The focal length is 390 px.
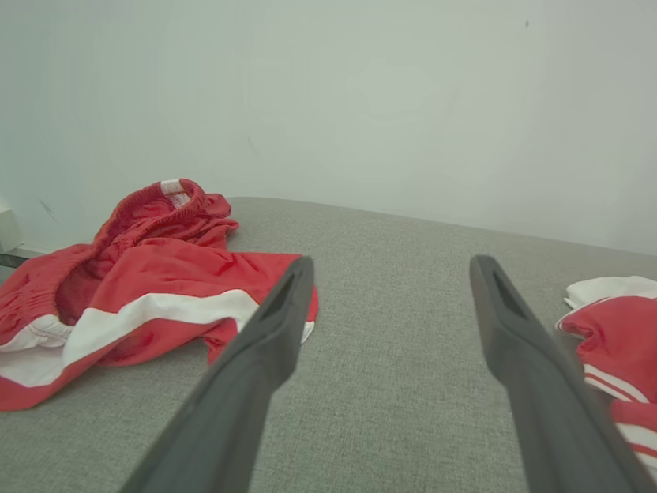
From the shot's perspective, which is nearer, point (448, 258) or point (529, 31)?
point (448, 258)

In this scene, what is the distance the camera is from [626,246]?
0.56m

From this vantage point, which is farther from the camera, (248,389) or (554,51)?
(554,51)

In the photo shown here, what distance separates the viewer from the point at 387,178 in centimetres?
62.3

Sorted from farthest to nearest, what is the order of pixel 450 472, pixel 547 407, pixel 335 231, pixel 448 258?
1. pixel 335 231
2. pixel 448 258
3. pixel 450 472
4. pixel 547 407

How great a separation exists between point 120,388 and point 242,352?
0.21 metres

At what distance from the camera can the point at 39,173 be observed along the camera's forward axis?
812 mm

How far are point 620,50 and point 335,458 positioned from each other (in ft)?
1.99

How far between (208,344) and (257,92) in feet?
1.58

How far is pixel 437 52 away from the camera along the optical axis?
53.1 centimetres

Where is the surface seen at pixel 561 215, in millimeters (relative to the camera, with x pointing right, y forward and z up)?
(375, 567, 52)

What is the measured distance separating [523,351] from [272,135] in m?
0.62

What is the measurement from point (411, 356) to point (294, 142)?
18.61 inches

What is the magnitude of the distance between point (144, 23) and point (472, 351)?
0.68 metres

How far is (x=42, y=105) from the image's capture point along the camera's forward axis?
0.75 meters

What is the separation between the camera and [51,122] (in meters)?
0.76

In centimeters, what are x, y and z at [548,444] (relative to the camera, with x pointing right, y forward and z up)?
(3.7, 5.8, -3.3)

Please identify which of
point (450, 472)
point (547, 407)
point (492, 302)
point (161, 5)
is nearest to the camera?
point (547, 407)

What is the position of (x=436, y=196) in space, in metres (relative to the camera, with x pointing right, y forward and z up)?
(0.178, 0.612, 0.083)

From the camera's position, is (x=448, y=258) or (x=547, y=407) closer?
(x=547, y=407)

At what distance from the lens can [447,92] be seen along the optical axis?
0.55 metres

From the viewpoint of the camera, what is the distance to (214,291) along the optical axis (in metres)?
0.28

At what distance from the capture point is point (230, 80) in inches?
24.92
